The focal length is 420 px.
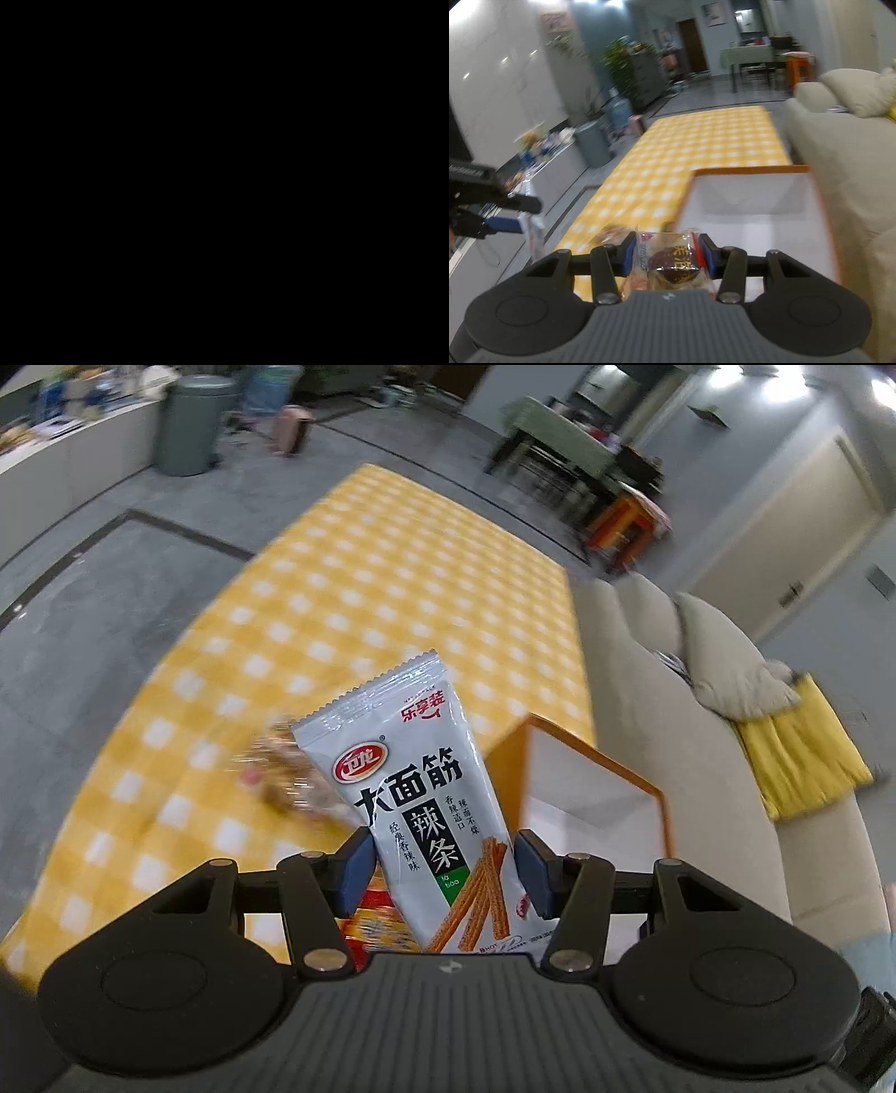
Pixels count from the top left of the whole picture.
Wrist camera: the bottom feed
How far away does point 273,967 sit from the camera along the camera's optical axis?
0.06 m

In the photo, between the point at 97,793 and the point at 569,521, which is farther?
the point at 569,521

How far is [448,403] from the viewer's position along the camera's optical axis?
399.3cm

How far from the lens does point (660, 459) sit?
274.6cm

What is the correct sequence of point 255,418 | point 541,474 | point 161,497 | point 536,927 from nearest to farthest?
point 536,927 < point 161,497 < point 255,418 < point 541,474

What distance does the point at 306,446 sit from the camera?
1.69 metres

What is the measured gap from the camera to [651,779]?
0.75m

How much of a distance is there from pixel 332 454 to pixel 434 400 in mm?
3339

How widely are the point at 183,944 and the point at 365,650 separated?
1.581 feet

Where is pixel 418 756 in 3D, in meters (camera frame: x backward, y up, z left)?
(-0.142, -0.006, 0.010)

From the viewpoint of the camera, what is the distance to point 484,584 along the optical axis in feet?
2.49

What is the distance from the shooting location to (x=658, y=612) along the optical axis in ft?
3.62

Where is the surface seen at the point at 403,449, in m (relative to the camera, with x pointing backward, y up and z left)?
(-2.301, 1.943, 0.298)

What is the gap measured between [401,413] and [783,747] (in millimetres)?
3864

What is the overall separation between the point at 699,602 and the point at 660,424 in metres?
3.50

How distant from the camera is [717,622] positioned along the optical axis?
3.567 feet

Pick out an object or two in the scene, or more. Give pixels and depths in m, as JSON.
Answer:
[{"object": "spicy-strip packet", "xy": [415, 791], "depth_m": 0.140}, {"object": "yellow checked counter", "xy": [347, 600], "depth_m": 0.545}]

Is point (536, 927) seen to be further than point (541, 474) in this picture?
No
